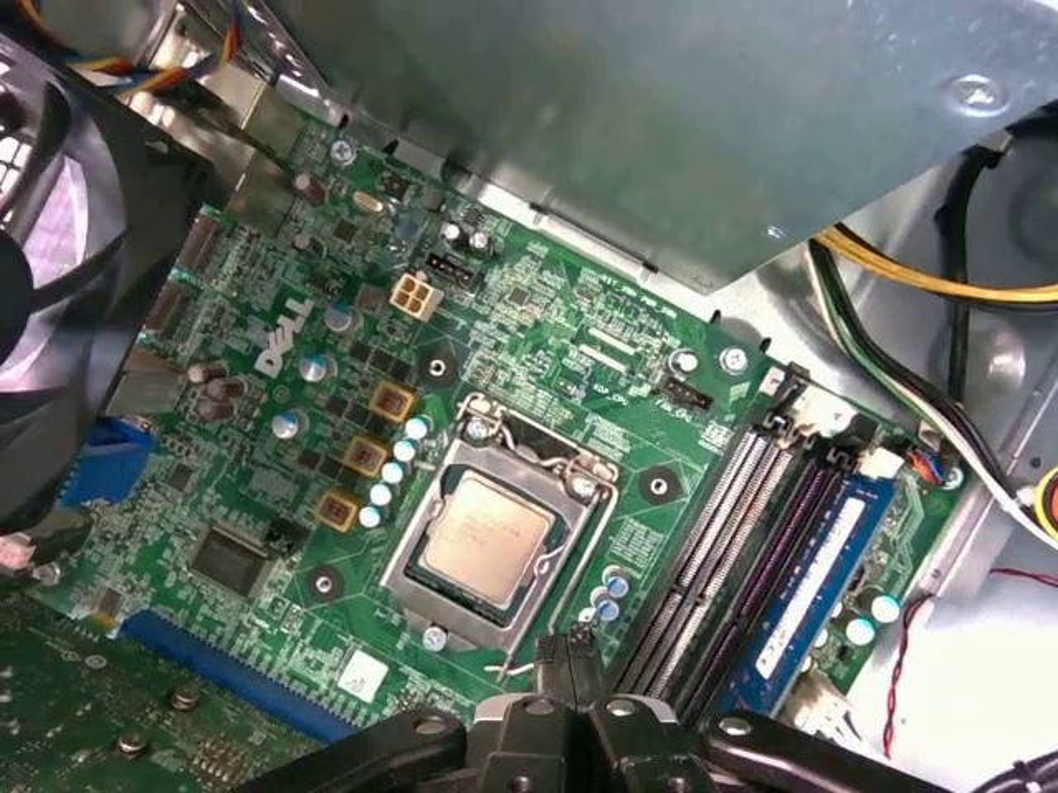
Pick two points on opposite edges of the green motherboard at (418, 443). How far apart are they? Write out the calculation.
True size ≈ 16.0 cm
Endpoints: (293, 690), (527, 230)
Size in pixels = √((527 − 293)² + (690 − 230)²) = 516 px
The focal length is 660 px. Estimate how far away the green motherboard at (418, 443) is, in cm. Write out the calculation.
Distance from the camera = focal length × true size ÷ size in pixels = 660 × 16.0 ÷ 516 = 20.5 cm
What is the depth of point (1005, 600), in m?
0.203
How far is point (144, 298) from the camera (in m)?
0.148
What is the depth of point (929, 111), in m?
0.073
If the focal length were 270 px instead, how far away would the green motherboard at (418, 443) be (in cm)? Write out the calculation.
Distance from the camera = focal length × true size ÷ size in pixels = 270 × 16.0 ÷ 516 = 8.4 cm
